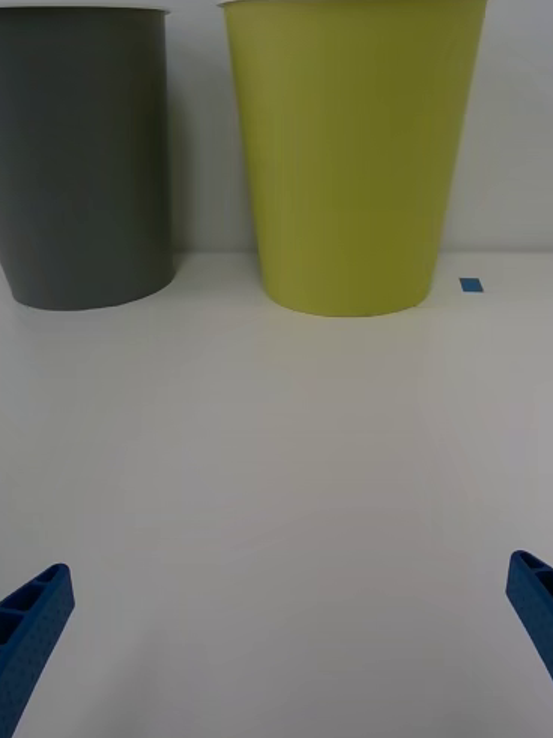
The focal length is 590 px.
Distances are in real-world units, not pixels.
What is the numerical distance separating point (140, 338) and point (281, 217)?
149 mm

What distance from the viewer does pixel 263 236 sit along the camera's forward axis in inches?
20.12

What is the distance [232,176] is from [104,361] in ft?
0.931

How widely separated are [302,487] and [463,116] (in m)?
0.324

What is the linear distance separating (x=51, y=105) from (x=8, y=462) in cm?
26.9

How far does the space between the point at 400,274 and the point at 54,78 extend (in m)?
0.296

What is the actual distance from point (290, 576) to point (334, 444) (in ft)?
0.337

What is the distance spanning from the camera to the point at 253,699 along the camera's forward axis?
8.00 inches

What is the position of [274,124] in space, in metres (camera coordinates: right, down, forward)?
(-0.001, -0.178, 0.438)

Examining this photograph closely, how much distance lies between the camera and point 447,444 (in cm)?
33.4

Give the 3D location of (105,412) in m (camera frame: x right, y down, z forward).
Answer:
(-0.109, 0.028, 0.380)

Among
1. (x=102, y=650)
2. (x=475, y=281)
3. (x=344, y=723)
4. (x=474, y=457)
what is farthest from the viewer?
(x=475, y=281)

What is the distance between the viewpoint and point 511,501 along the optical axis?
0.290 metres

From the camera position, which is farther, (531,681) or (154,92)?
(154,92)

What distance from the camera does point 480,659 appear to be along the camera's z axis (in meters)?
0.213

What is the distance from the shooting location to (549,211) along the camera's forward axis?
0.618 meters

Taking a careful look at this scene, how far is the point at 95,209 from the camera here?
0.496 metres

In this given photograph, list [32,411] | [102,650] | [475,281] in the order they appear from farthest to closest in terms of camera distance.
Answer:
[475,281]
[32,411]
[102,650]

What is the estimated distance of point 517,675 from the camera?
0.678 ft

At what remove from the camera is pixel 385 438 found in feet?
1.125

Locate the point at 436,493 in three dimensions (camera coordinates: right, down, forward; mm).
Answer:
(82, 64, 298)

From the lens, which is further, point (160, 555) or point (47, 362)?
point (47, 362)

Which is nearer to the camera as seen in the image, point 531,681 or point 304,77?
point 531,681
